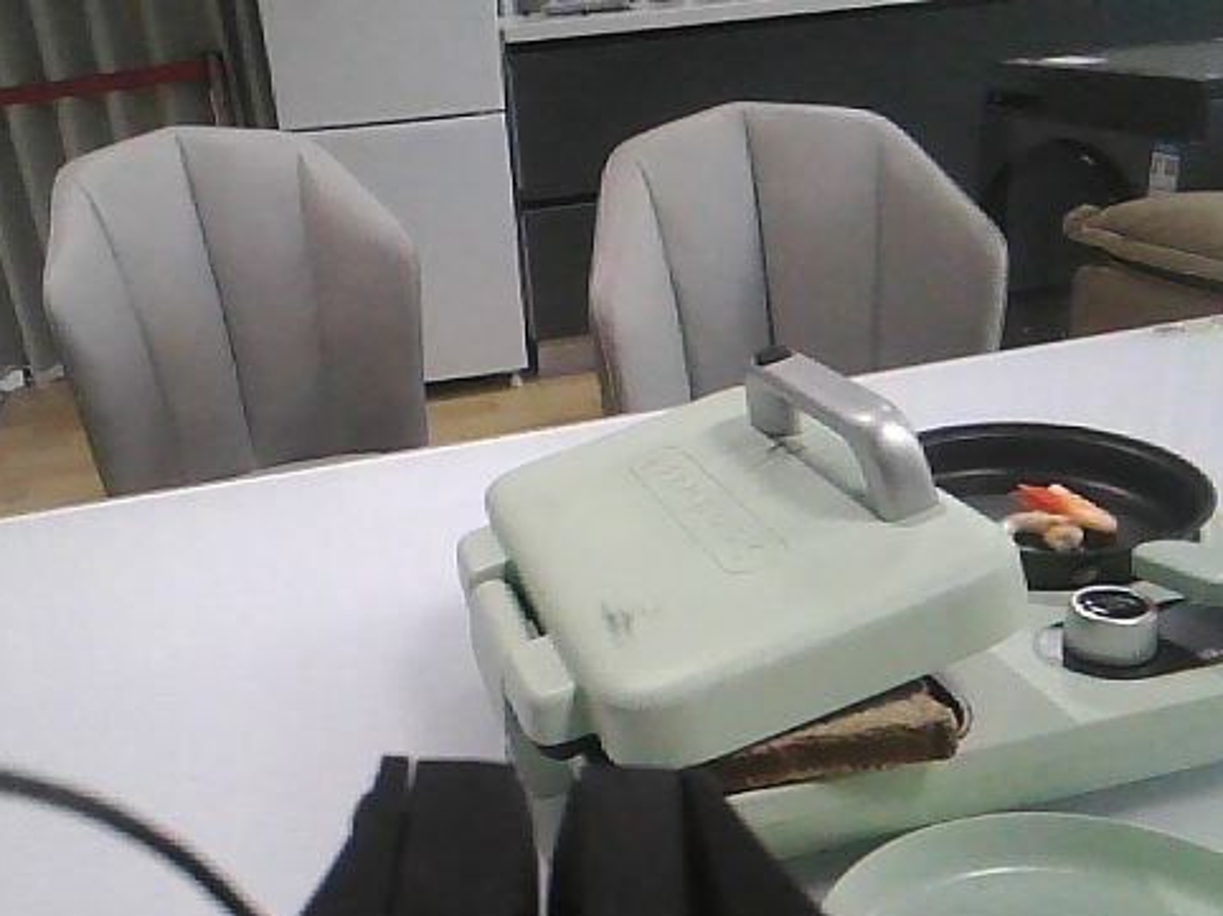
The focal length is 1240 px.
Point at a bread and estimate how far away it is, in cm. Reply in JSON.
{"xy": [907, 724], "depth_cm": 43.5}
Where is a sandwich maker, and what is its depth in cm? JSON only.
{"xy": [709, 577], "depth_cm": 47.9}
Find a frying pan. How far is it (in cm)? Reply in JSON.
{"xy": [1160, 496], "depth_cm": 62.0}
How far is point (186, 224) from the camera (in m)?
1.697
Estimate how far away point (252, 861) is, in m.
0.523
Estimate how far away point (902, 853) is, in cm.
46.1
